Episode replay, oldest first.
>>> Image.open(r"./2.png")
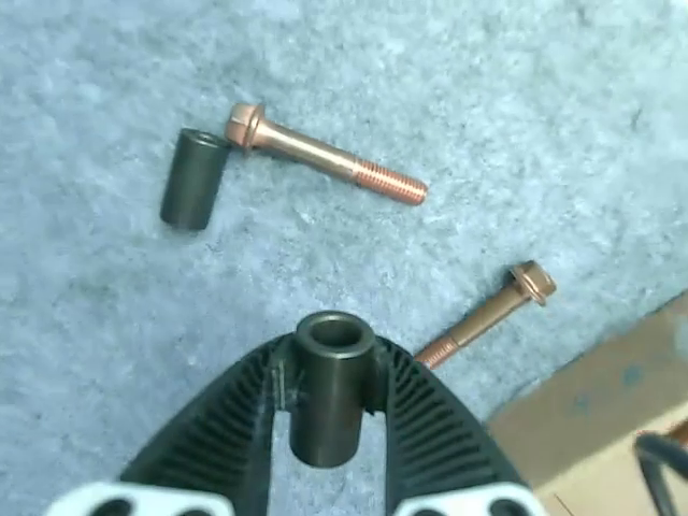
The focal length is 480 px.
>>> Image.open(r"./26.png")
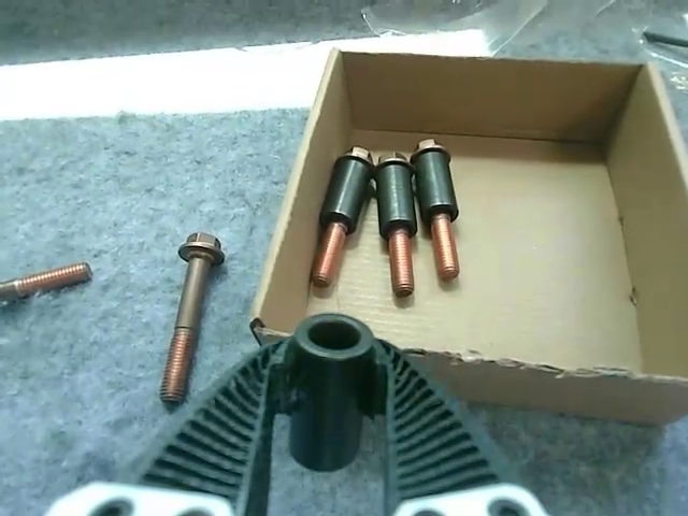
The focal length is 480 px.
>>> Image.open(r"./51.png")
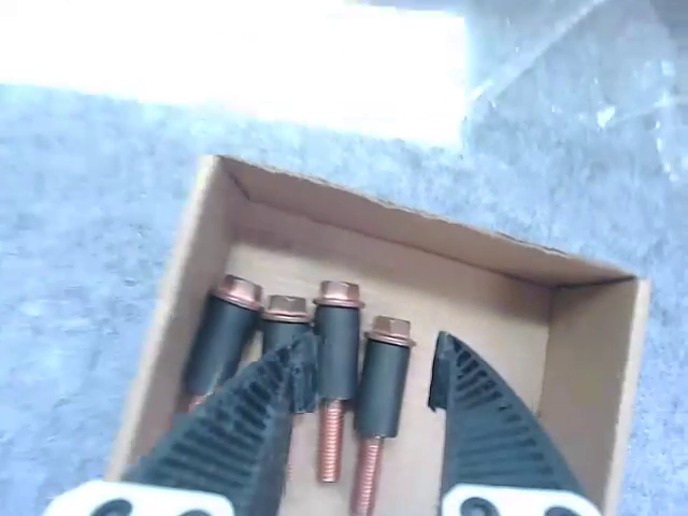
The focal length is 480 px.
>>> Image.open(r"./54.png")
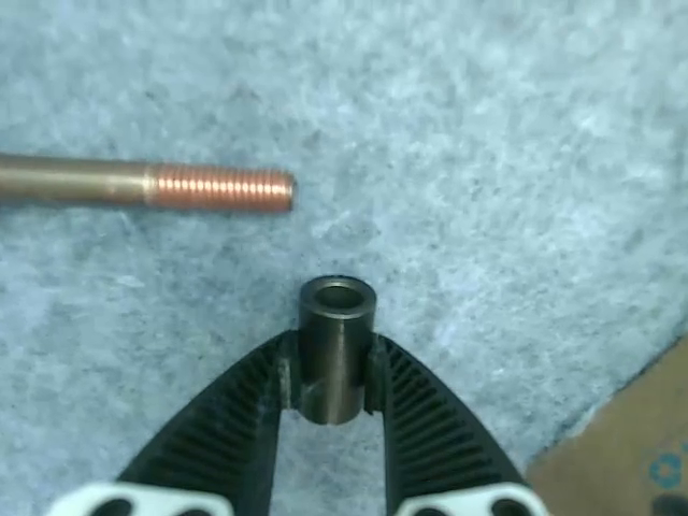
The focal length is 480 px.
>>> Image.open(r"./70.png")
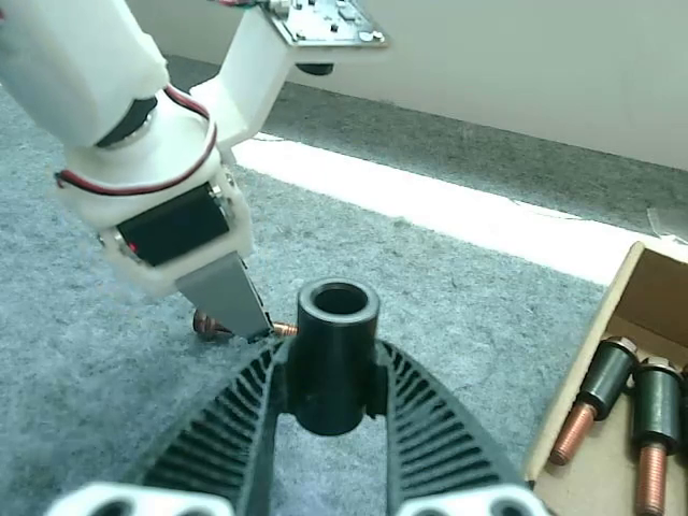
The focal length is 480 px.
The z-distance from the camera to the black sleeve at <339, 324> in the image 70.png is 10.8 centimeters.
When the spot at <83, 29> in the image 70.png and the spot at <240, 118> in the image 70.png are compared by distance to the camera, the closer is the spot at <83, 29> in the image 70.png.
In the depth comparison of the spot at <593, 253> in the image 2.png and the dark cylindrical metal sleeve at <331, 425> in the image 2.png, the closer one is the dark cylindrical metal sleeve at <331, 425> in the image 2.png.
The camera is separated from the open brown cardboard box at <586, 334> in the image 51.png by 18.6 centimeters.
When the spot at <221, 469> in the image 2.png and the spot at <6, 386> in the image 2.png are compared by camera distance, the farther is the spot at <6, 386> in the image 2.png.
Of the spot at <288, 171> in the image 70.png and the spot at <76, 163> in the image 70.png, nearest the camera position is the spot at <76, 163> in the image 70.png.
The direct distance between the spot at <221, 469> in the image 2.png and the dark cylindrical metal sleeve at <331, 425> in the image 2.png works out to 3.9 centimeters.
